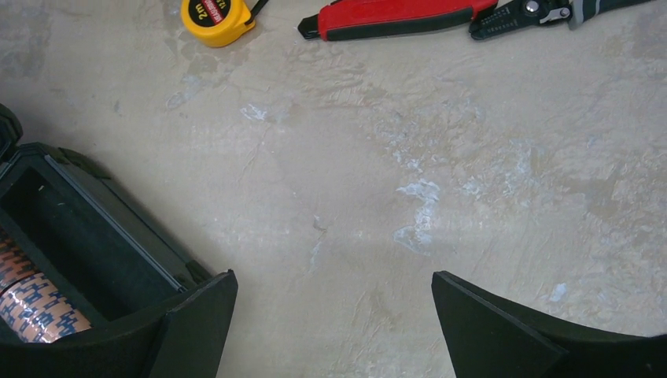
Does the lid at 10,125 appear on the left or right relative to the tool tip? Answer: left
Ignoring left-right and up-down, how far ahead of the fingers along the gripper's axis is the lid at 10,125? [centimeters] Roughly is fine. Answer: 16 cm
